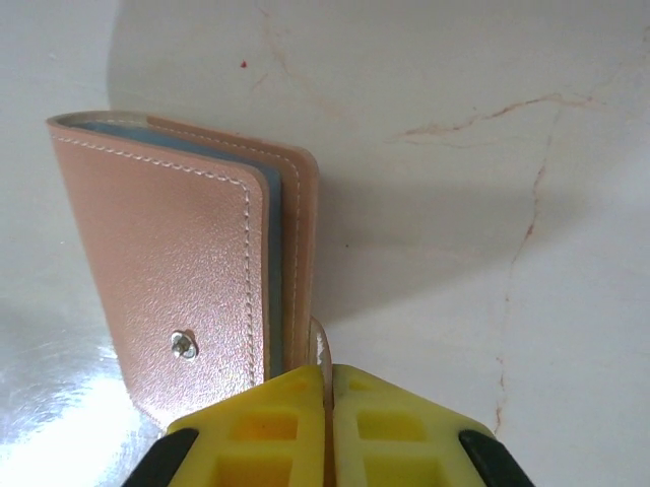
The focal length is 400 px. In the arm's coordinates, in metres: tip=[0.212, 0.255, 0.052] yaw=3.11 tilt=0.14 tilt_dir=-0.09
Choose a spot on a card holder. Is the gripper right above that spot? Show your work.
Card holder: at (173, 263)
Spot straight below the gripper: (346, 294)
Gap right in the image ≈ -0.040 m
Gap up in the image ≈ 0.024 m
Image right, in the arm's axes = (cos(yaw), sin(yaw)) = (cos(3.11), sin(3.11)) = (-1.000, 0.032)
Image up, in the arm's axes = (-sin(yaw), cos(yaw)) = (-0.032, -1.000)
Move = gap right · image right + gap up · image up = -0.040 · (-1.000, 0.032) + 0.024 · (-0.032, -1.000) = (0.039, -0.025) m
Target = tip + move = (0.212, 0.255) + (0.039, -0.025) = (0.251, 0.230) m
Distance to move = √(0.039² + (-0.025)²) = 0.046 m
Lined up (within 0.02 m)? 0.046 ≥ 0.02, so no
